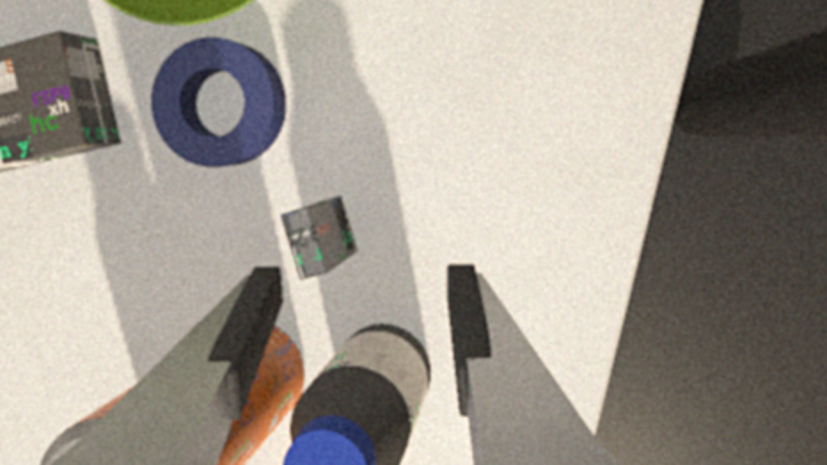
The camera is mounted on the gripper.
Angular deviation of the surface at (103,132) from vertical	0 deg
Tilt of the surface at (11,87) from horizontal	0 deg
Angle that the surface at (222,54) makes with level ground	0 deg
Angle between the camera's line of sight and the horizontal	78 deg
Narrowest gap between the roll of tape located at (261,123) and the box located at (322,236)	35 millimetres
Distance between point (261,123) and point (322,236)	68 millimetres
